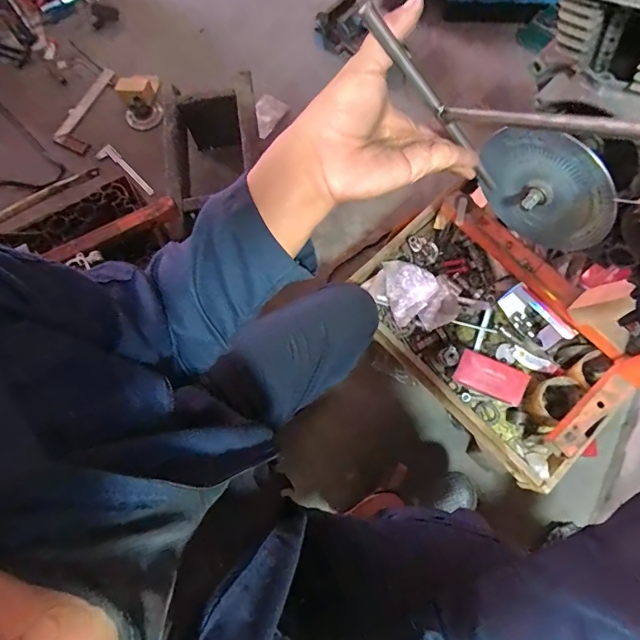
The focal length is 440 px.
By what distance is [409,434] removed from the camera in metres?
1.119

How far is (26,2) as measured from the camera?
4.878 feet

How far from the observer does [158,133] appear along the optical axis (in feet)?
4.720

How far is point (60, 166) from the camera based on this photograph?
1.372 meters

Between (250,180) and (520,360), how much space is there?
2.456 feet

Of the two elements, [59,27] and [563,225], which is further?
[59,27]

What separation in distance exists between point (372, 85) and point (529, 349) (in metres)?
0.755

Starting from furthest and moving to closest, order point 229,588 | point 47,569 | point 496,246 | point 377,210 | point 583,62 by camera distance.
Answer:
point 377,210 → point 496,246 → point 583,62 → point 229,588 → point 47,569

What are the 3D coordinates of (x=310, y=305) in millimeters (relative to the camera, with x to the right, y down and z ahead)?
(-17, -24, 748)

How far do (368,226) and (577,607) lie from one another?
116.5 cm

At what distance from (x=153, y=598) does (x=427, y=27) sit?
1.963m

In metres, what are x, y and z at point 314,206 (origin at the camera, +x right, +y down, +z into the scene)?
(-0.004, -0.083, 0.322)

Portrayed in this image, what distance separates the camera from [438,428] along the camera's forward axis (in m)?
1.119

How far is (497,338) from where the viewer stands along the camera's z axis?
0.900 meters

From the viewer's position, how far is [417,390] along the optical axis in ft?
3.779

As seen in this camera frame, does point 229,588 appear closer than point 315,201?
Yes

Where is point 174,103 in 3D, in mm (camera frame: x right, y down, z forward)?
(-411, -612, 1246)

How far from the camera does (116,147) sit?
149.4 cm

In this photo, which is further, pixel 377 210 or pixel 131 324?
pixel 377 210

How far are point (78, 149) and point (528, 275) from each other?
1.426 metres

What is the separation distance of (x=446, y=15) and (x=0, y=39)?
1559 mm

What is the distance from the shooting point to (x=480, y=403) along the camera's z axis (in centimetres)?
88.4

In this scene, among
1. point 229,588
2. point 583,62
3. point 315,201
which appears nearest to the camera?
point 229,588
